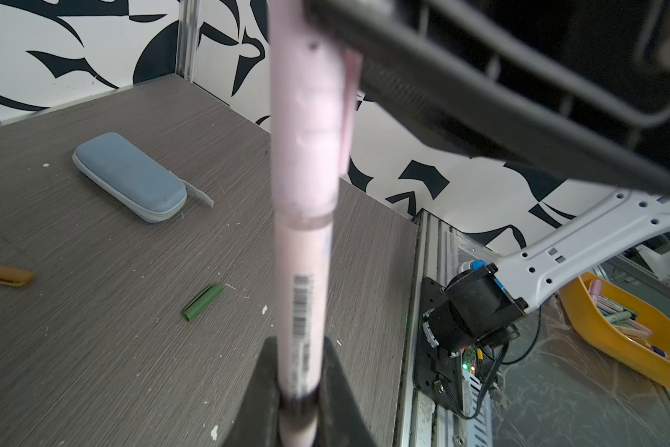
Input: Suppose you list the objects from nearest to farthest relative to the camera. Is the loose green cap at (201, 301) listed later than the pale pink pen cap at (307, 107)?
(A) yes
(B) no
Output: A
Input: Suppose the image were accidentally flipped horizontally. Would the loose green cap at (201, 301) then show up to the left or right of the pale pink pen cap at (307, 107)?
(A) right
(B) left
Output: A
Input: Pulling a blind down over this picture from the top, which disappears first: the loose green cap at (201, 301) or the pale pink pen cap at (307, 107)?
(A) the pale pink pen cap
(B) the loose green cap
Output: A
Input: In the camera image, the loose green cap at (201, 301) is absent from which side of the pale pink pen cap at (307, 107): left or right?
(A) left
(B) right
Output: B
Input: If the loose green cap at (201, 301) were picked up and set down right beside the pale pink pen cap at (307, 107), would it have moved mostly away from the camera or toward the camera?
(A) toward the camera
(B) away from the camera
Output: A
